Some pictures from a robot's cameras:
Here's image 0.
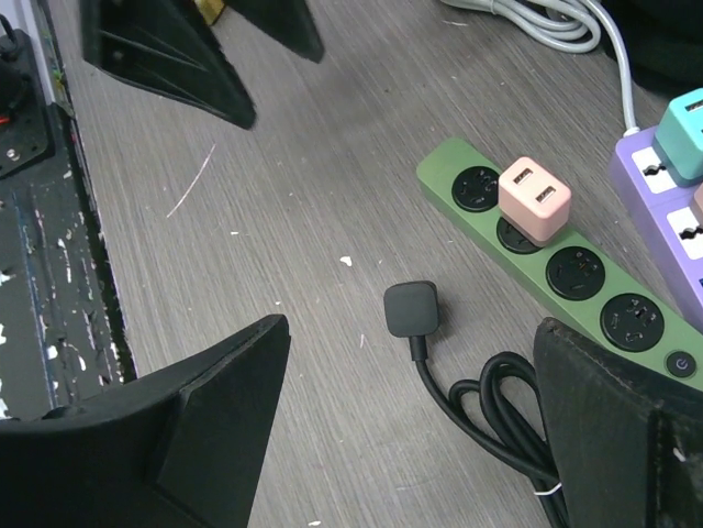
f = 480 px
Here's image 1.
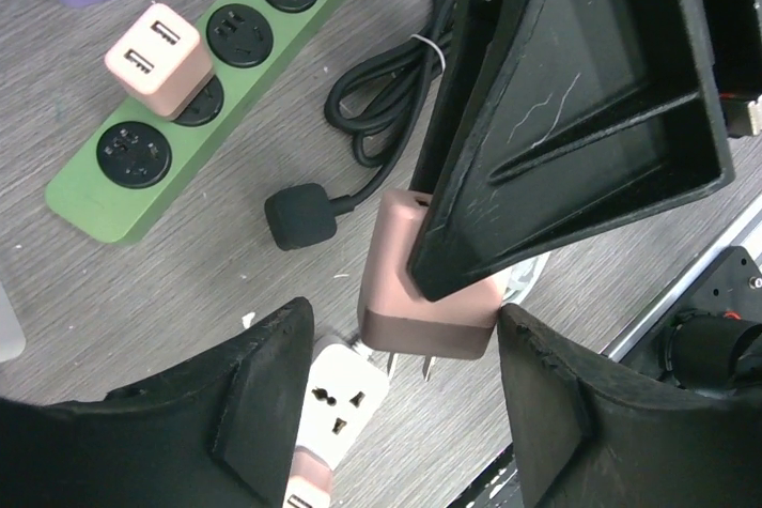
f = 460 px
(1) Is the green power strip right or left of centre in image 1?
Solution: Left.
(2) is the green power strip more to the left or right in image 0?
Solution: Right.
